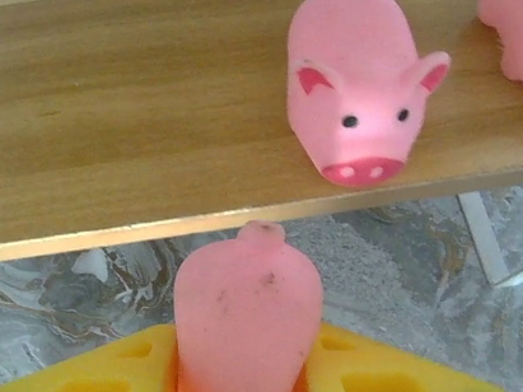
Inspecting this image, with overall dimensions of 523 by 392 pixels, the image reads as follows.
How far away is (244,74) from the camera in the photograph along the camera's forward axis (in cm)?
13.3

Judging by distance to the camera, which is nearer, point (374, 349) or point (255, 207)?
point (374, 349)

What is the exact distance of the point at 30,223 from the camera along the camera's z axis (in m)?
0.117

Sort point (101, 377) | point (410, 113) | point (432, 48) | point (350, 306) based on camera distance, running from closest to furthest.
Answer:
point (101, 377)
point (410, 113)
point (432, 48)
point (350, 306)

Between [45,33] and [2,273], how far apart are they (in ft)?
0.603

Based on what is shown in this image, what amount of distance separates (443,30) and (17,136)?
0.120m

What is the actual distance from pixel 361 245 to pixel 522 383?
0.100 meters

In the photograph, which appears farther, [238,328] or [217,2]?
[217,2]

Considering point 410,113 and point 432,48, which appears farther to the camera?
point 432,48

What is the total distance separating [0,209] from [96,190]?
0.024 meters

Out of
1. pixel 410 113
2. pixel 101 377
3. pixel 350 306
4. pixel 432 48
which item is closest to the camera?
pixel 101 377

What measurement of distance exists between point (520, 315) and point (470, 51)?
0.603 ft

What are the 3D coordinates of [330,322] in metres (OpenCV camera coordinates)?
(0.035, 0.066, 0.267)

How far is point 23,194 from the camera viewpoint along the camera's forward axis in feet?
0.393

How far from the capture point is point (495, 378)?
0.258 metres

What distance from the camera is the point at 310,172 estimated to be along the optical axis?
122 millimetres

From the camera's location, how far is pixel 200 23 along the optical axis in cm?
14.1

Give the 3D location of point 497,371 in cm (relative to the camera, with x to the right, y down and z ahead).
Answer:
(11.6, 8.6, 25.9)

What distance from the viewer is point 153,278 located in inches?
10.85

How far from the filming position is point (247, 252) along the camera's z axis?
8.3 centimetres

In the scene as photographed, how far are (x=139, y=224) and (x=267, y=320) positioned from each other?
0.051 meters

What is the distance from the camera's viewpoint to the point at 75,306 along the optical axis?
0.269 m

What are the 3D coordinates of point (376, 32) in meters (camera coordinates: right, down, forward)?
(0.025, -0.036, 0.107)
